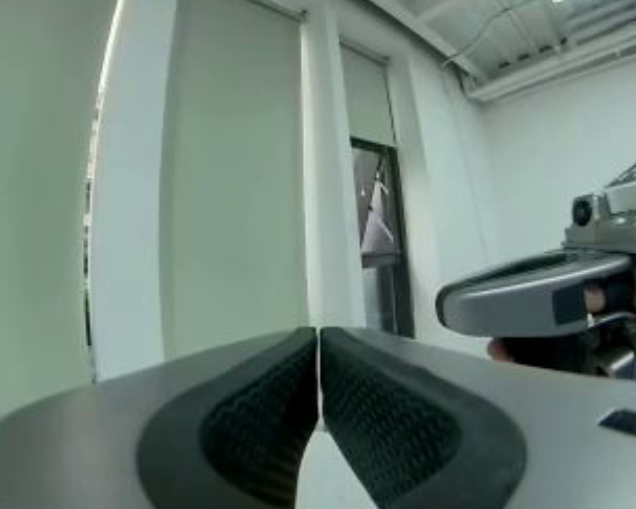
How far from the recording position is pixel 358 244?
145.9cm

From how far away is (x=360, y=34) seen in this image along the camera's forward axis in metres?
1.705

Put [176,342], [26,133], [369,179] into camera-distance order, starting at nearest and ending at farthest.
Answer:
[26,133]
[176,342]
[369,179]

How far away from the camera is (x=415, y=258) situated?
2.089 m

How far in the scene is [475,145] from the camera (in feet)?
8.357

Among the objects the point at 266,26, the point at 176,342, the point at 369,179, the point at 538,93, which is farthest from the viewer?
the point at 538,93

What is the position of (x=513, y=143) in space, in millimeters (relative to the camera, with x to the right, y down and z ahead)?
(1914, -994, 2649)

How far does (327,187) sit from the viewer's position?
4.790 feet

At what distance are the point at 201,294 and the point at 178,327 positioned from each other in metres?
0.149

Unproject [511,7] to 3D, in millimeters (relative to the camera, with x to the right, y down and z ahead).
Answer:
(1491, -1754, 1671)

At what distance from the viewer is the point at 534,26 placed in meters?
1.929

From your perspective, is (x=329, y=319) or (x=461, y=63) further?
(x=461, y=63)

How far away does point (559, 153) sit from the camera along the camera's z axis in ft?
7.783

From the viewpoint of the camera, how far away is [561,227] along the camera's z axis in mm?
2460

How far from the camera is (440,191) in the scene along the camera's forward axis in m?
2.029

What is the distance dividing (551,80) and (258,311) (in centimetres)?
315.1

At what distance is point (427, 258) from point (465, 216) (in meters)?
0.546

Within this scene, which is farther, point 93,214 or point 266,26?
point 266,26

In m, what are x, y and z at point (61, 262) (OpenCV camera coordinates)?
(-0.807, 0.065, 0.857)

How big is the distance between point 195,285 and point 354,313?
68.6cm

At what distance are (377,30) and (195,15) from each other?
1187mm

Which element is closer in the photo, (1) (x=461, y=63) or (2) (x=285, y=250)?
(2) (x=285, y=250)

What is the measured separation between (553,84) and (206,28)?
3022 millimetres
